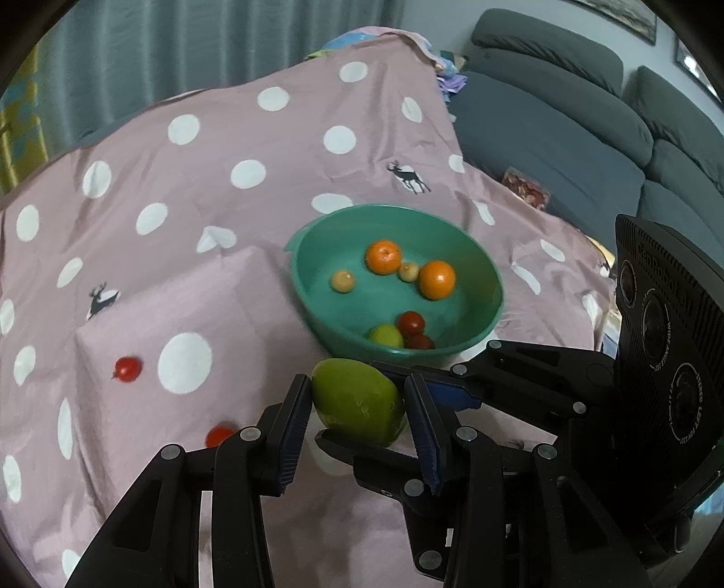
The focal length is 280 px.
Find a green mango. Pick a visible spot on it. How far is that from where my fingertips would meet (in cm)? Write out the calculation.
Where the fingertips would meet: at (359, 381), depth ≈ 13.1 cm
Green mango: at (357, 398), depth ≈ 10.8 cm
Ahead = object depth - fingertip depth = 10.8 - 13.1 = -2.3 cm
Right of the fingertips ≈ -0.1 cm
Down from the fingertips ≈ 0.1 cm
Straight-line distance = √(ahead² + right² + down²) = √((-2.3)² + (-0.1)² + 0.1²) = 2.3 cm
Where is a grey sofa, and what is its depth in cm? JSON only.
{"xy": [565, 136], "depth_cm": 49.8}
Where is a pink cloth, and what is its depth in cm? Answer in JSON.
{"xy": [217, 136], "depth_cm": 42.3}
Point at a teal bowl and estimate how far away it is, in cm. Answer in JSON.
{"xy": [497, 290], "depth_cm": 25.2}
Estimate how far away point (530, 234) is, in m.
0.520
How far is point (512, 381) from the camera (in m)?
0.111
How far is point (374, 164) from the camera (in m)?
0.517
